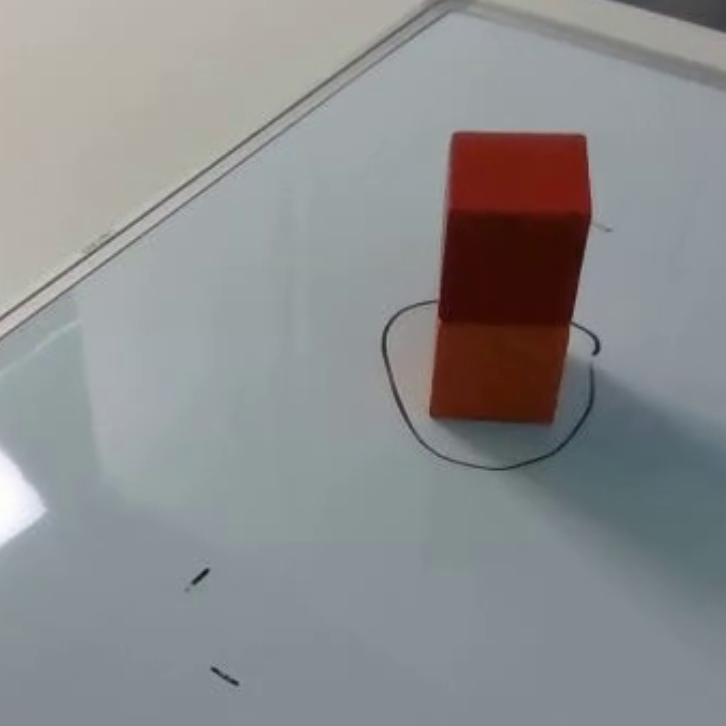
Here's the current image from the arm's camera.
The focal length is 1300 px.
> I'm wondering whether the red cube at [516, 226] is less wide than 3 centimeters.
Nope.
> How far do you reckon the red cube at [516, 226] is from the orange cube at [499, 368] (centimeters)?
I get 6.4 centimeters.
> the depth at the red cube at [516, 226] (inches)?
Around 18.1 inches.
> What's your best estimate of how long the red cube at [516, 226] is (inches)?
It's about 2.7 inches long.
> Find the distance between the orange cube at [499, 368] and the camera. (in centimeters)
Depth: 50.8 centimeters.
